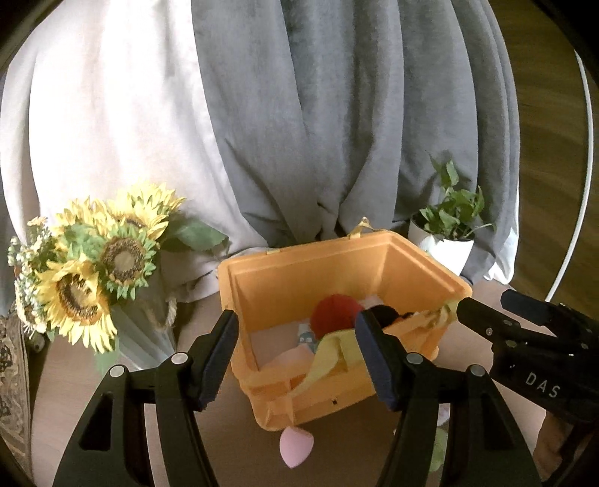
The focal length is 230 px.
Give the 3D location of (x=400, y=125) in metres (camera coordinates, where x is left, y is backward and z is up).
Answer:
(-0.176, -0.319, 0.220)

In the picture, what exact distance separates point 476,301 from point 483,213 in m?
0.436

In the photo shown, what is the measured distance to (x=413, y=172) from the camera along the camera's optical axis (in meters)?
0.436

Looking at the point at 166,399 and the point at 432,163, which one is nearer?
the point at 166,399

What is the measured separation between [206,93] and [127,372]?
415 millimetres

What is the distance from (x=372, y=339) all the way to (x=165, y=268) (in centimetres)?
39.8

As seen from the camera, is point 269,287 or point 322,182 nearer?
point 269,287

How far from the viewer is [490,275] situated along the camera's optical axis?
1.483 ft

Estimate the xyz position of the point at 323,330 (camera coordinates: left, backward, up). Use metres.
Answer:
(-0.034, -0.283, -0.097)

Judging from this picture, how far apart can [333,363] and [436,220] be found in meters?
0.291

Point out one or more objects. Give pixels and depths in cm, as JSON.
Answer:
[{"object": "pink sponge", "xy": [294, 447], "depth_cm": 18.1}]

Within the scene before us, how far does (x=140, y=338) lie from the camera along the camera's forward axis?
0.236 metres

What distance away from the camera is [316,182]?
15.56 inches

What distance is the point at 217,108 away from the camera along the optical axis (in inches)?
12.59

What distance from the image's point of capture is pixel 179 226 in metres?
0.321

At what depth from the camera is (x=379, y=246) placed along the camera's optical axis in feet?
1.192

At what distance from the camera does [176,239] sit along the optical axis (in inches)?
12.10
